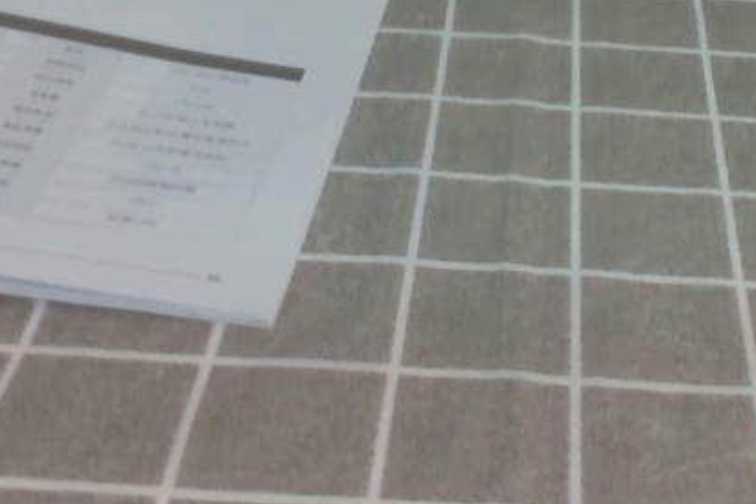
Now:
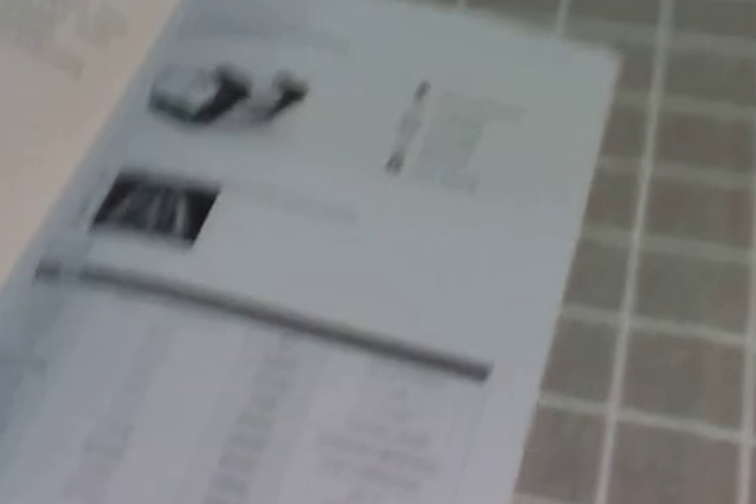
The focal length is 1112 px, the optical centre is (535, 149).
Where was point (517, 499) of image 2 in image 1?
[337, 167]
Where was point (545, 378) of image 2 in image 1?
[364, 79]
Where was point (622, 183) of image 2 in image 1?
out of view
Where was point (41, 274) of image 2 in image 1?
out of view
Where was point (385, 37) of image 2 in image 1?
out of view
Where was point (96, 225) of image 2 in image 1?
out of view
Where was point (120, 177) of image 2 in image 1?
out of view
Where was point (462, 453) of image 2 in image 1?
[274, 131]
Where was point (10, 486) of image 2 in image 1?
out of view
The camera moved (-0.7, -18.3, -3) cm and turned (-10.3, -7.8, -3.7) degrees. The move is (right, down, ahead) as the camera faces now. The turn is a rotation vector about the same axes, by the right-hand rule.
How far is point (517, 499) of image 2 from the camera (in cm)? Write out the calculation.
In image 1: (337, 167)
Lens distortion: small
Corrected for the turn = (337, 167) rotated by (10.3, 7.8, 3.7) degrees = (495, -41)
Disparity in y = -41 - 499 = -540 px
Pixels from centre = -41 - 149 = -190 px
Depth = (focal length × move down - pixels from centre × move ahead) / disparity = (1112 × (-18.3) - (-190) × (-3)) / (-540) = (-20349.6 - 570) / (-540) = -20919.6 / (-540) = 38.7 cm
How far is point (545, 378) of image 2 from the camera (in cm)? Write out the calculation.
In image 1: (364, 79)
Lens distortion: small
Corrected for the turn = (364, 79) rotated by (10.3, 7.8, 3.7) degrees = (526, -131)
Disparity in y = -131 - 378 = -509 px
Pixels from centre = -131 - 149 = -280 px
Depth = (focal length × move down - pixels from centre × move ahead) / disparity = (1112 × (-18.3) - (-280) × (-3)) / (-509) = (-20349.6 - 840) / (-509) = -21189.6 / (-509) = 41.6 cm
